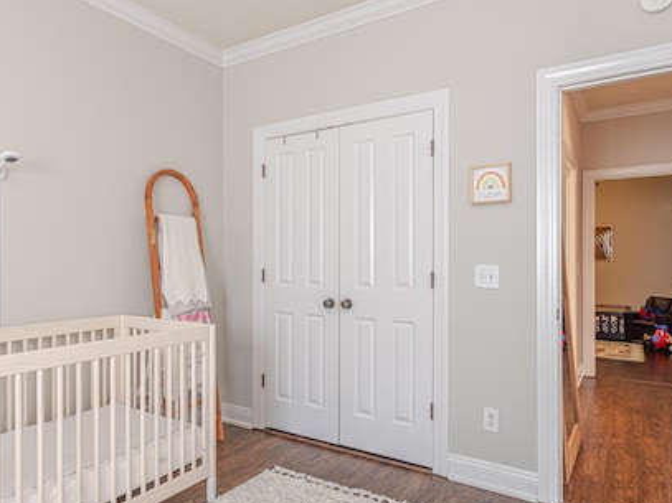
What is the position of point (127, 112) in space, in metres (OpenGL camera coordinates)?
(-1.16, 0.76, -2.78)

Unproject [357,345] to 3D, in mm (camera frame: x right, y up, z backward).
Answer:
(116, -547, -2905)

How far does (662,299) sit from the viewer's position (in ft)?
22.7

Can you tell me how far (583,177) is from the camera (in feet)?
16.6

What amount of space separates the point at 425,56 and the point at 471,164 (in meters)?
0.63

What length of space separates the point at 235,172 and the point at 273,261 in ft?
2.23

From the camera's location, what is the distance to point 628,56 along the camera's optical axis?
223cm

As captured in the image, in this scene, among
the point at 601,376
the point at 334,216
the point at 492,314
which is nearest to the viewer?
the point at 492,314

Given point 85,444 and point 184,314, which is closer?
point 85,444

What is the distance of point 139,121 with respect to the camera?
285cm

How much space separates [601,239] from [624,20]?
5985mm

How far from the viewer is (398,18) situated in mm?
2820

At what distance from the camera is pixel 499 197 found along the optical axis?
2.48 meters

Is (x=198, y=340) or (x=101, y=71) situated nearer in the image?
(x=198, y=340)

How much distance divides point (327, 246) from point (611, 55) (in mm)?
1623

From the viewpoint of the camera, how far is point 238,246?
3.37m

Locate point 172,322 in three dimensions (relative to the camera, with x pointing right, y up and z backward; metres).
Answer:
(-0.78, -0.34, -2.34)

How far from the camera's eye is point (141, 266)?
2813mm

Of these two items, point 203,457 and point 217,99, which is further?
point 217,99

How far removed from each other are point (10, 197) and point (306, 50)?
1.85 metres

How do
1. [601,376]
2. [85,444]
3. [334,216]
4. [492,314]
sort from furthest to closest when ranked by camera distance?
1. [601,376]
2. [334,216]
3. [492,314]
4. [85,444]

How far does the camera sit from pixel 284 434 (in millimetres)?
3143

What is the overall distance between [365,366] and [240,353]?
0.95m
